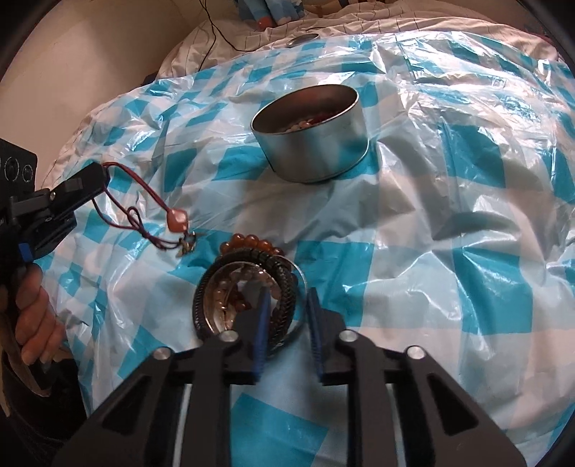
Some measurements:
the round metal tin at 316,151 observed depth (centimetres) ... 15
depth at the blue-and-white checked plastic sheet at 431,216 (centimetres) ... 12
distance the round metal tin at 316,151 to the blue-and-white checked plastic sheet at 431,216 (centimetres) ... 9
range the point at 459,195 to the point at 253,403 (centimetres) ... 18
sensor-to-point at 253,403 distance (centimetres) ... 10
